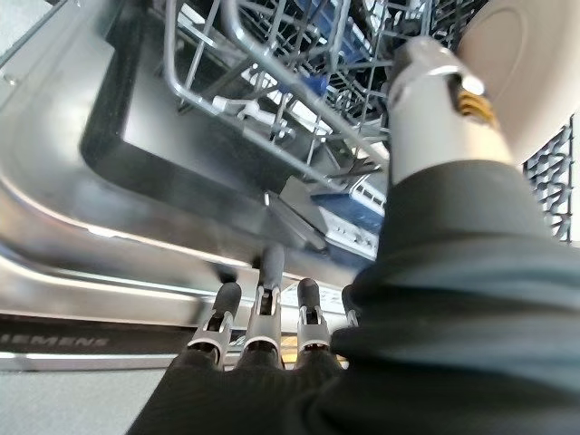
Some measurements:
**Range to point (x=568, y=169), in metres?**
0.310

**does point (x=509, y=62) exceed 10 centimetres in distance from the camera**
yes

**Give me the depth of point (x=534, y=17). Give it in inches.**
7.6

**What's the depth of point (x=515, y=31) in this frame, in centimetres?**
20.7

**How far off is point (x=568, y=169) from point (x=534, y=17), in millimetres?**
205

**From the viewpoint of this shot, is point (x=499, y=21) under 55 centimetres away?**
yes

